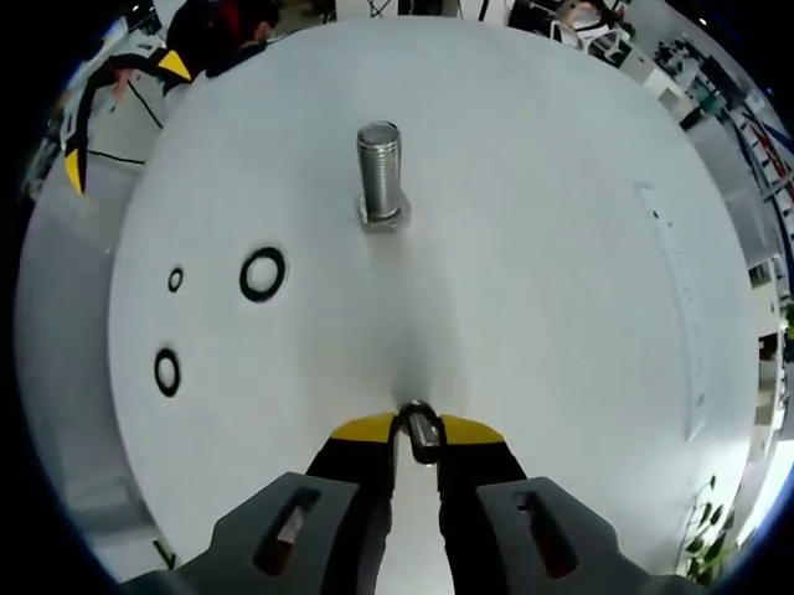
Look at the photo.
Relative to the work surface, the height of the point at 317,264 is 0.000 m.
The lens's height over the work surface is 0.141 m.
